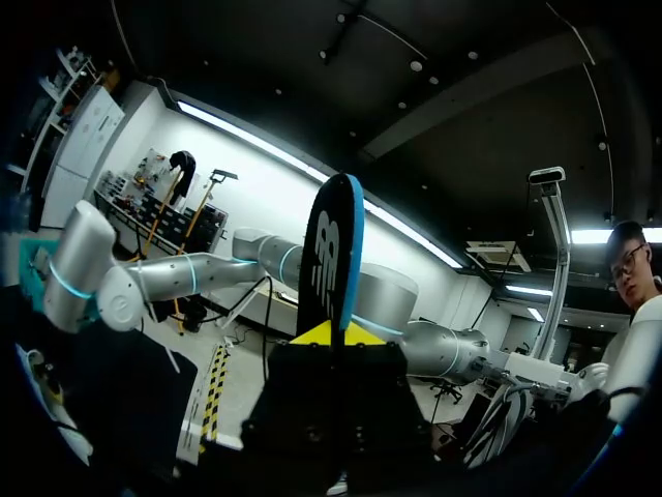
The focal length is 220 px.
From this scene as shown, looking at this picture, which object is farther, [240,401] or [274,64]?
[274,64]

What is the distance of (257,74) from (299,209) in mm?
2207

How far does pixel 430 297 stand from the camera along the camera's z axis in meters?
4.055

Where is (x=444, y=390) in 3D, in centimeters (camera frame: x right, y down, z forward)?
(202.7, 273.2, 301.0)

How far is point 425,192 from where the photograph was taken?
3.403 metres

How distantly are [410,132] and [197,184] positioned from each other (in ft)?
9.499

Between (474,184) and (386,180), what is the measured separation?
138.5 cm

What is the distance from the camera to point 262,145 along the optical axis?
9.048 ft

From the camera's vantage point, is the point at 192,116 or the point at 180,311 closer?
the point at 180,311

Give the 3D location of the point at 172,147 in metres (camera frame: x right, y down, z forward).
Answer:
(-2.548, -1.507, 2.443)

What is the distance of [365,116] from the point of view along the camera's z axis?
2463 mm

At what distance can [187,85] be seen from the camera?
2.200m

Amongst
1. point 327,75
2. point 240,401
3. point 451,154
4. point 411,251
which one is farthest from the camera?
point 411,251

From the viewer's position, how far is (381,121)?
236.5cm

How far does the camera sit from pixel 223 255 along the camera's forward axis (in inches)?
109.27

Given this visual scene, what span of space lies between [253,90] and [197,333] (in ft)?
11.246

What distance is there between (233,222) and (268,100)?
6.253 feet

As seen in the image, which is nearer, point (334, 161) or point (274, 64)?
point (274, 64)

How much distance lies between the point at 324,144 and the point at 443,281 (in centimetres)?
352.5

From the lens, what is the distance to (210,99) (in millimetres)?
2350

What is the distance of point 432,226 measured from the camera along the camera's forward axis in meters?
3.578

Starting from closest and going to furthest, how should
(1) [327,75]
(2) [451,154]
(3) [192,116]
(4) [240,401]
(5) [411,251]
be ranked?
(4) [240,401], (1) [327,75], (2) [451,154], (3) [192,116], (5) [411,251]

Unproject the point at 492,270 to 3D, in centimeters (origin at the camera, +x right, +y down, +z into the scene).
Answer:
(320.0, 54.0, 357.6)
